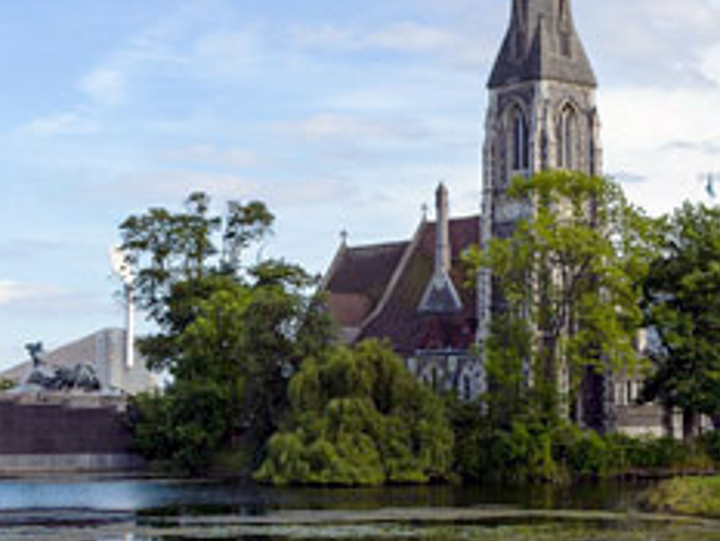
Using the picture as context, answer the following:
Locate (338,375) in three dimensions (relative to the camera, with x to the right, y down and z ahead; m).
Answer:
(-1.07, 5.47, 80.08)

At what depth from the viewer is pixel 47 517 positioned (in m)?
52.0

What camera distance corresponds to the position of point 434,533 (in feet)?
141

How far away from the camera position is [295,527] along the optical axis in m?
46.6

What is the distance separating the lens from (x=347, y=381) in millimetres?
79382

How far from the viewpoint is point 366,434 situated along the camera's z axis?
77345 mm

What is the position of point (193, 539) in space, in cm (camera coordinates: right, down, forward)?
(-444, 726, 4208)

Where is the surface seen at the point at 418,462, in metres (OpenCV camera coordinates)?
(2.99, 9.73, 77.61)

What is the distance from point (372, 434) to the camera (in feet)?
255

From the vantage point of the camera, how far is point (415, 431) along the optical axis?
79.6m

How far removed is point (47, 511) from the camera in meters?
55.6

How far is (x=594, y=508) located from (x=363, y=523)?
1087 centimetres

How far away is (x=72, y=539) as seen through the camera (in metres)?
42.5
